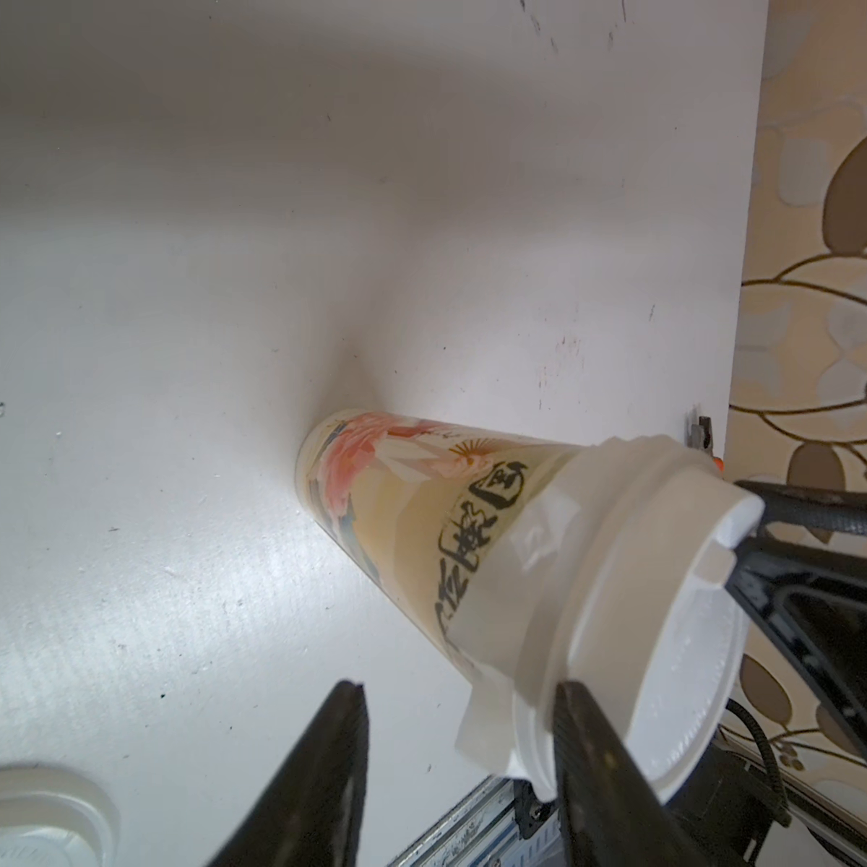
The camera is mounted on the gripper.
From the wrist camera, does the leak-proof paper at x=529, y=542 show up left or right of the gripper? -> right
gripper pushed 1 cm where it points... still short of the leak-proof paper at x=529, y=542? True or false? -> true
